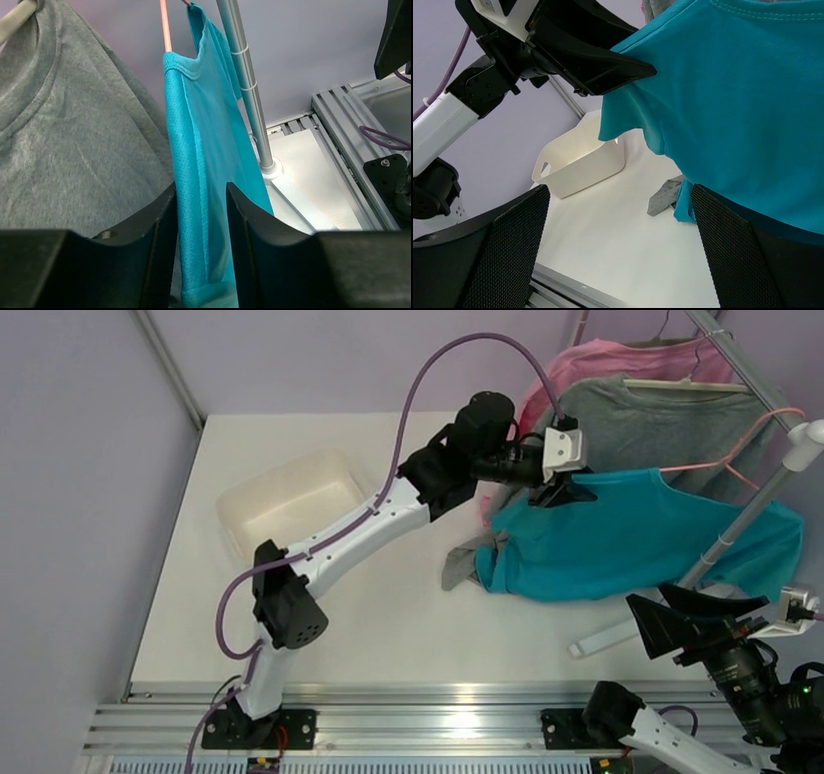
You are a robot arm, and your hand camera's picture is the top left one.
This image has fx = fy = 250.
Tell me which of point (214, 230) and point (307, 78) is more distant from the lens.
Point (307, 78), I'd say.

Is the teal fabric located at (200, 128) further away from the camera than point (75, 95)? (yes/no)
no

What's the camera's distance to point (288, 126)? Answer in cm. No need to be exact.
The depth is 62 cm.

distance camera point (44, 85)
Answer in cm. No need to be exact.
I'd estimate 22 cm.

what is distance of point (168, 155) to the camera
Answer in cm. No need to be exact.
Around 44 cm.

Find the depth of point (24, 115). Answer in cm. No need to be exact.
It's about 19 cm away.

